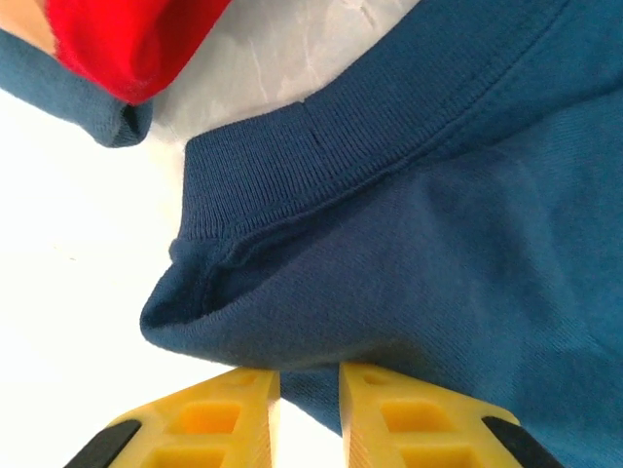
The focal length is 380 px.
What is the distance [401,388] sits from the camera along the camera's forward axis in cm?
7.4

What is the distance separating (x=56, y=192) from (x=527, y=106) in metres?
0.117

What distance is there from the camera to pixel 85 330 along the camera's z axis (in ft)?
0.368

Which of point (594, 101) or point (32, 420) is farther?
point (32, 420)

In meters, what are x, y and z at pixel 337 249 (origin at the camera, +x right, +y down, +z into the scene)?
(0.006, 0.003, 0.078)

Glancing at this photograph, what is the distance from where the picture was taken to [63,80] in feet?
0.218

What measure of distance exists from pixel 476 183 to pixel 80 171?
97 millimetres

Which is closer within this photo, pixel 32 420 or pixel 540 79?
pixel 540 79

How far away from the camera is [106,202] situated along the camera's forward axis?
3.96 inches

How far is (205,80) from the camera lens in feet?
0.294

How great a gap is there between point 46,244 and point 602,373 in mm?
146

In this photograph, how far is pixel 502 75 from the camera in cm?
7.8

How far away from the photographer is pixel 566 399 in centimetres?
8.9

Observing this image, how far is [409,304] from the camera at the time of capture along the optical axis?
75 mm

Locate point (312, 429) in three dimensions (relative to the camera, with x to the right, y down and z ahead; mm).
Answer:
(2, 58, 113)

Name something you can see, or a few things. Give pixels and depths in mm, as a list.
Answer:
- blue shirt [58, 88]: 68 mm
- ribbed collar [320, 157]: 84 mm
- folded red shirt [128, 38]: 46 mm

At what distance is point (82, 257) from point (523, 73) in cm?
11.8
